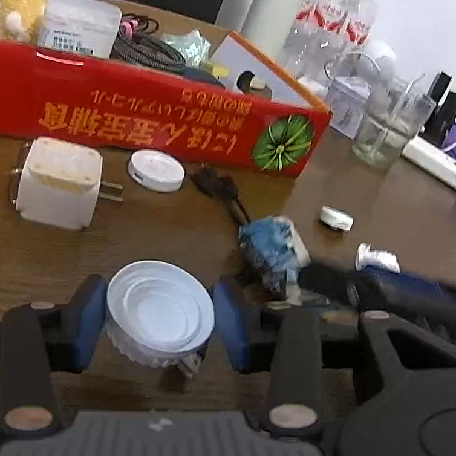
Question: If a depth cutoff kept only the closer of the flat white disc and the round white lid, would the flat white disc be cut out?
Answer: Yes

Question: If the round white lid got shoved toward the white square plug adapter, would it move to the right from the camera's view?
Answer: No

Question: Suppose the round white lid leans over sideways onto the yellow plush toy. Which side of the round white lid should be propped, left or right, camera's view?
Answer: Left

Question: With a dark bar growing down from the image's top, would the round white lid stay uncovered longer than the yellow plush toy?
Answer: Yes

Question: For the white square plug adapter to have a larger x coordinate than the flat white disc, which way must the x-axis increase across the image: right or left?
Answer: Left

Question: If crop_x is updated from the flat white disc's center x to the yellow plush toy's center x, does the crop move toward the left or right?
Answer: Left

